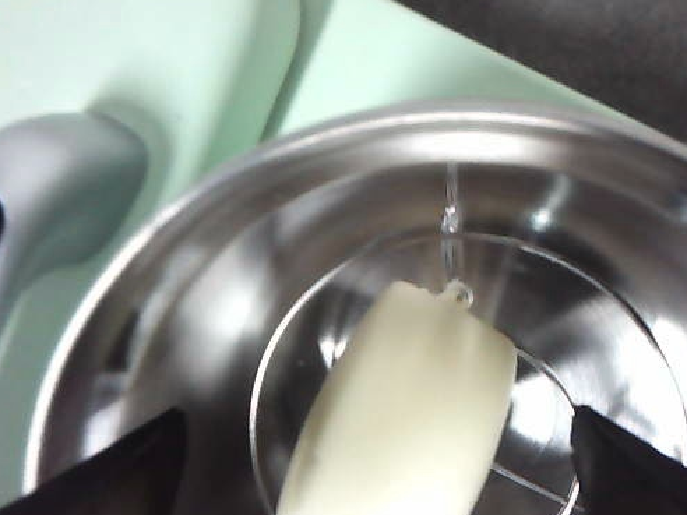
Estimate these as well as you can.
How far is the surface at (175, 286) from where the picture was taken?
A. 11.7 centimetres B. 21.1 centimetres
A. 11.7 centimetres
Is the surface at (126, 278) more distant from the camera than 20 centimetres?
A. Yes B. No
B. No
Next: the surface at (353, 161) or the surface at (233, 43), which is closer to the camera?
A. the surface at (233, 43) B. the surface at (353, 161)
B. the surface at (353, 161)
How far is the surface at (215, 465) from me, looking through this camera?
A. 9.4 centimetres B. 14.7 centimetres C. 23.1 centimetres D. 6.0 centimetres
B. 14.7 centimetres
Give the depth of the surface at (194, 16) relative to the camera.
A. 15.2 centimetres B. 7.5 centimetres
A. 15.2 centimetres
